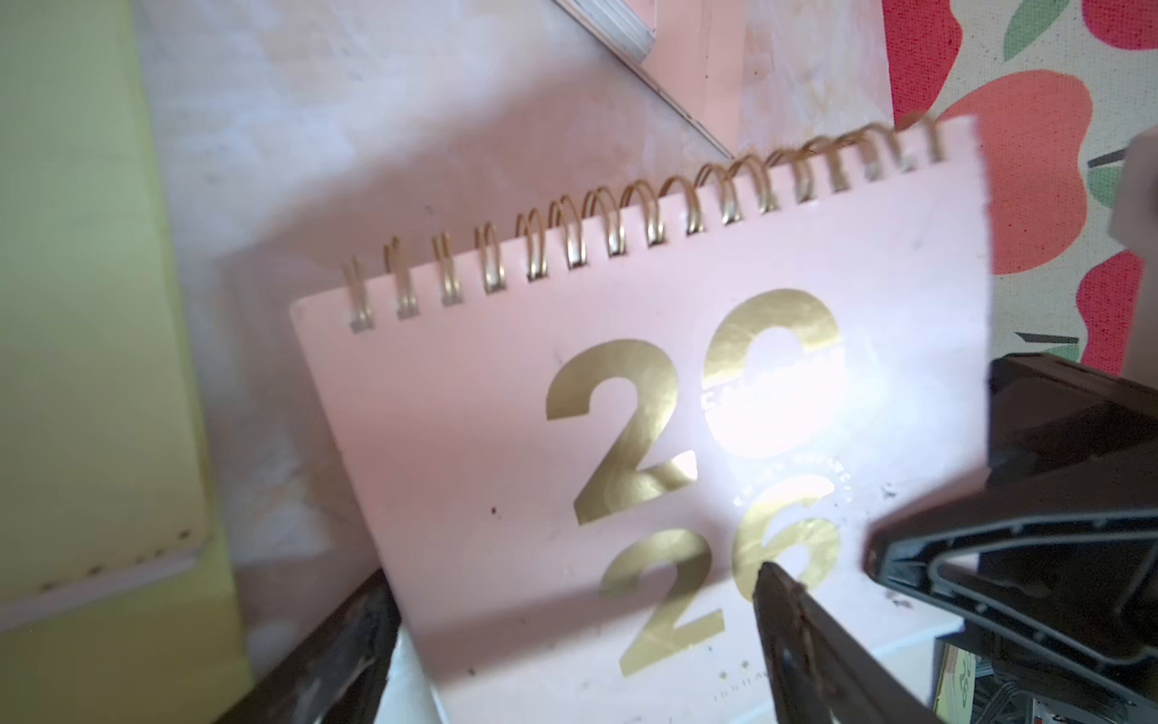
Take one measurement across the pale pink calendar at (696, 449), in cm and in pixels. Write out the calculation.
True size ≈ 14.7 cm
Edges: (368, 526), (985, 383)
Size in the image = sqrt((985 - 368)^2 + (526 - 383)^2) = 633 px
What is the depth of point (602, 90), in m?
0.14
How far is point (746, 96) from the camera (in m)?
0.21
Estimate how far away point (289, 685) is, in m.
0.06
